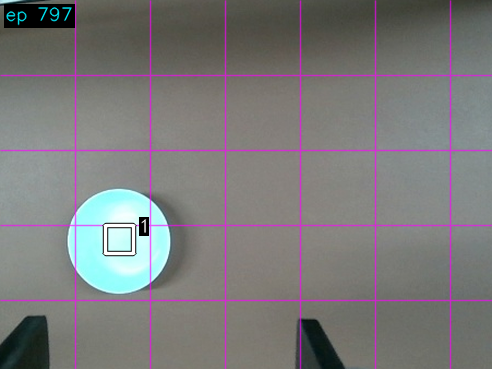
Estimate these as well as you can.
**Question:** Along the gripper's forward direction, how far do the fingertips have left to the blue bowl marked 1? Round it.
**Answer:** The blue bowl marked 1: 35 centimetres.

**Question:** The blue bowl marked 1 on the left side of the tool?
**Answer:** Yes

